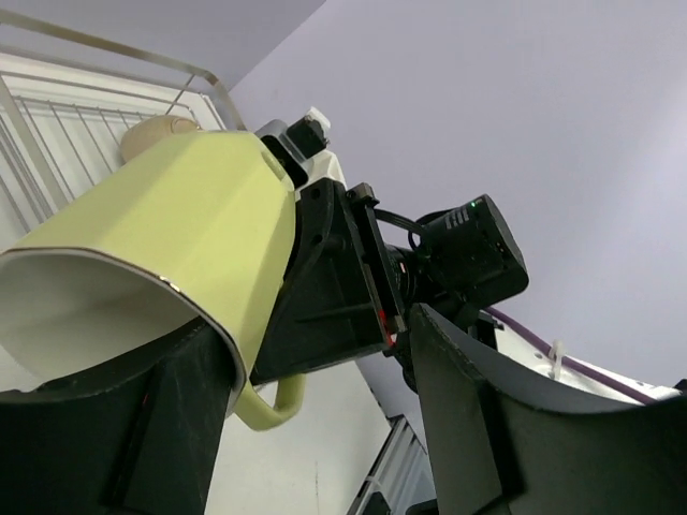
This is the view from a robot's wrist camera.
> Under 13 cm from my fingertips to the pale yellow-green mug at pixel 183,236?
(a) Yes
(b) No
a
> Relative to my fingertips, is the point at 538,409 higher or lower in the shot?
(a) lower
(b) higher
a
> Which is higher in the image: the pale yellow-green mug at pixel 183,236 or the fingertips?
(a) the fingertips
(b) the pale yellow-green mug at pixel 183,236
b
